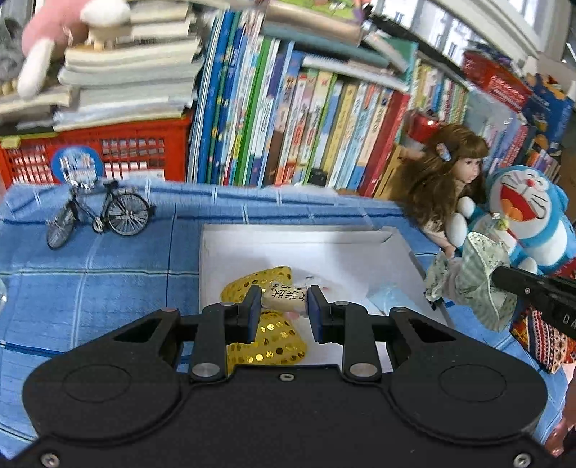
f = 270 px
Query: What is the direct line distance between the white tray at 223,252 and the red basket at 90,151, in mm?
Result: Roughly 259 mm.
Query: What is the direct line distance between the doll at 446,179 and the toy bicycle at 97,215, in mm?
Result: Roughly 586 mm.
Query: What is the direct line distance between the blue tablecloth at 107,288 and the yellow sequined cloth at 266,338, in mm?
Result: Roughly 193 mm.
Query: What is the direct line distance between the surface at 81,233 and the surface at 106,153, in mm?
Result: Roughly 122 mm.
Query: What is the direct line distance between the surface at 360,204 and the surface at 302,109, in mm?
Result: Roughly 209 mm.
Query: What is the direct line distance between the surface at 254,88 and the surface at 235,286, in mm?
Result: Roughly 280 mm.
